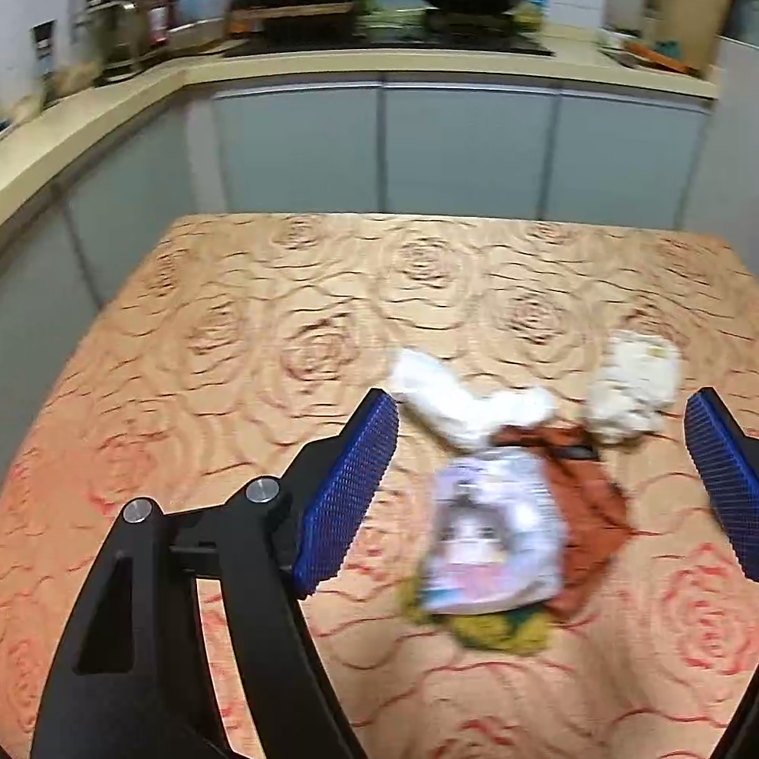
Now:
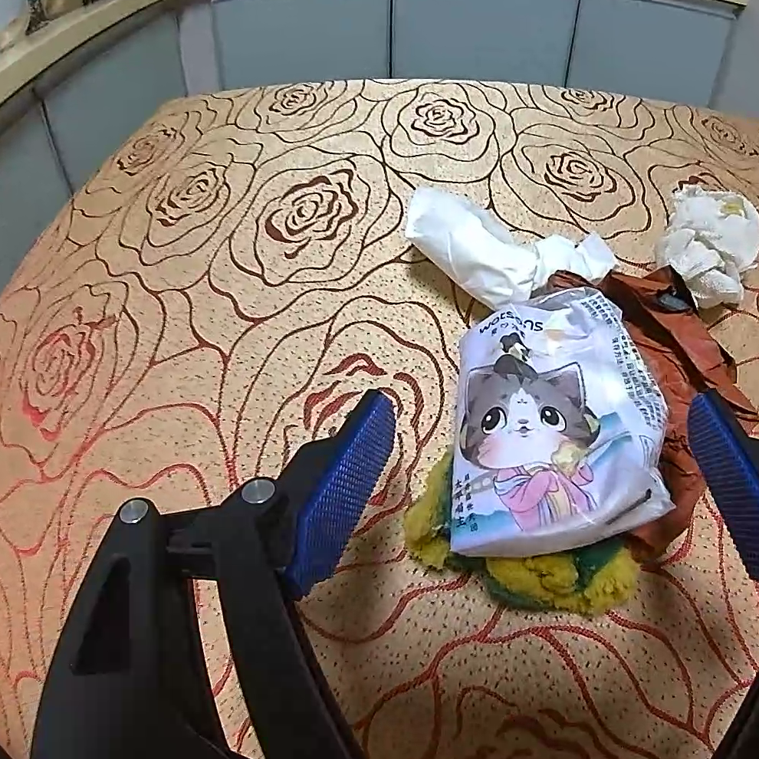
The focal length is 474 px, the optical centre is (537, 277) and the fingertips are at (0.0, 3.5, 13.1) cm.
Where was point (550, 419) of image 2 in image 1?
[488, 535]
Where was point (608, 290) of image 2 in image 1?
[538, 439]
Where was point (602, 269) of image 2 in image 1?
[540, 417]
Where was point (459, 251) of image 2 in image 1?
[430, 406]
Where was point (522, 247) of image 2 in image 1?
[481, 399]
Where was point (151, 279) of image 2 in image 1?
[192, 402]
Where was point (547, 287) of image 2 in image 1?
[494, 437]
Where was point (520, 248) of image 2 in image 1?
[479, 400]
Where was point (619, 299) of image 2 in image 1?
[544, 448]
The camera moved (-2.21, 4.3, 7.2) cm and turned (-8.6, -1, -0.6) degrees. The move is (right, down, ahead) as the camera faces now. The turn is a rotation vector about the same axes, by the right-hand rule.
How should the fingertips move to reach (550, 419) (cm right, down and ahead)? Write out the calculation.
Match in image 1: (488, 535)
Lens distortion: too large to triangulate
Depth by eye ≈ 11.4 cm
Right of the camera = (x − centre x) × depth ÷ focal length = (550 − 537) × 11.4 ÷ 474 = 0.3 cm
Down from the camera = (y − centre y) × depth ÷ focal length = (419 − 277) × 11.4 ÷ 474 = 3.4 cm
From the fingertips = (right, down, depth) − fingertips = (0.3, 3.4, 11.4) − (0.0, 3.5, 13.1) = (0.3, -0.1, -1.7) cm
Is that point where the fingertips would close? yes
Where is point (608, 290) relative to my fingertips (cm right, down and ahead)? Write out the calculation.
Match in image 1: (538, 439)
Lens distortion: too large to triangulate
Depth by eye ≈ 17.3 cm
Right of the camera = (x − centre x) × depth ÷ focal length = (608 − 537) × 17.3 ÷ 474 = 2.6 cm
Down from the camera = (y − centre y) × depth ÷ focal length = (290 − 277) × 17.3 ÷ 474 = 0.5 cm
From the fingertips = (right, down, depth) − fingertips = (2.6, 0.5, 17.3) − (0.0, 3.5, 13.1) = (2.6, -3.0, 4.2) cm
Is that point where the fingertips would close? no
